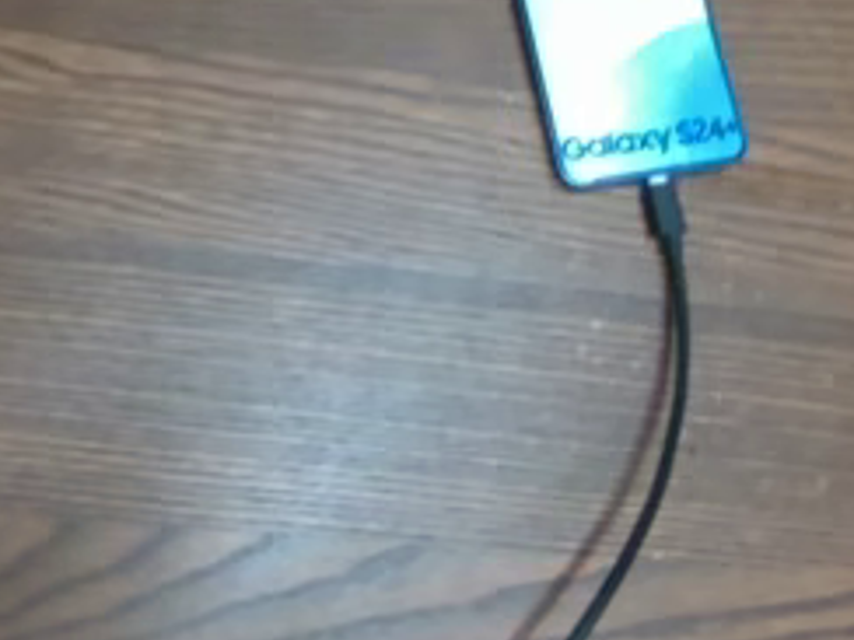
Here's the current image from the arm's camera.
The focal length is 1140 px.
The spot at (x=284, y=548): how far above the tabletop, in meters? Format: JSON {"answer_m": 0.000}
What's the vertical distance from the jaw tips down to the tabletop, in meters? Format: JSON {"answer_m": 0.281}
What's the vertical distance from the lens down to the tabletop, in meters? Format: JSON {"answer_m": 0.380}
